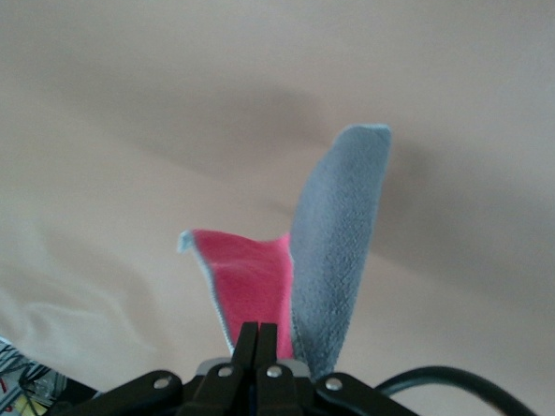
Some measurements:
Operator: The towel near (331, 239) — depth?
Robot: ~19.6cm
Operator: Is the surface at (315, 122) set back farther from the camera than the surface at (324, 241)? Answer yes or no.
Robot: yes
Operator: Estimate the camera's range to the surface at (438, 48).
Robot: ~40.4cm
Operator: Depth to the surface at (336, 169), please.
Robot: ~22.6cm
Operator: what is distance of the surface at (460, 35) to the camera
Robot: ~39.4cm
Operator: what depth is the surface at (50, 341) at
Robot: ~80.3cm
Operator: Let me know whether the surface at (436, 372) is farther from the camera than 30cm. Answer yes or no.
Robot: yes
